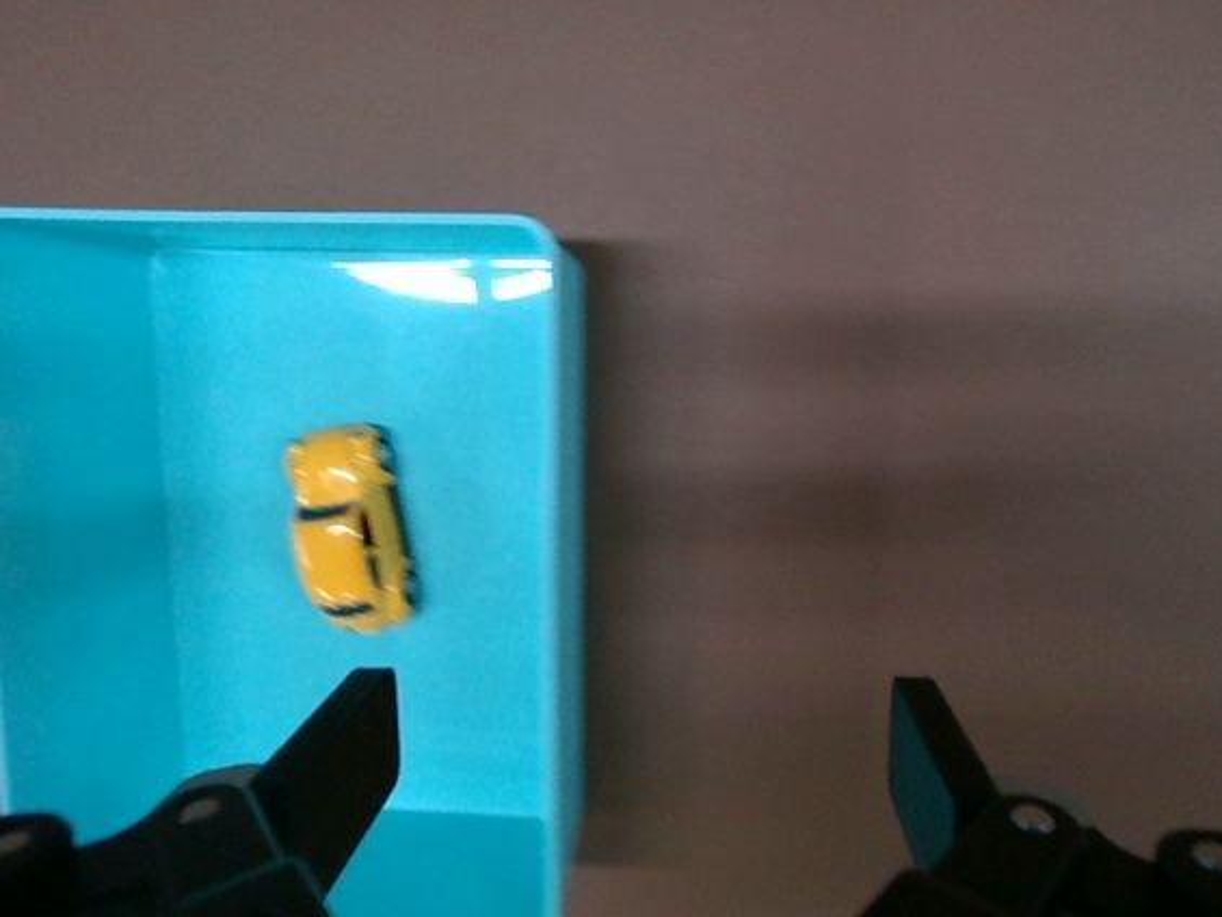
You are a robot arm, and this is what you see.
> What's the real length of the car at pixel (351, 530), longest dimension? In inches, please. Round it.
4 in
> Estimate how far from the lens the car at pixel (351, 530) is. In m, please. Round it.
0.40 m
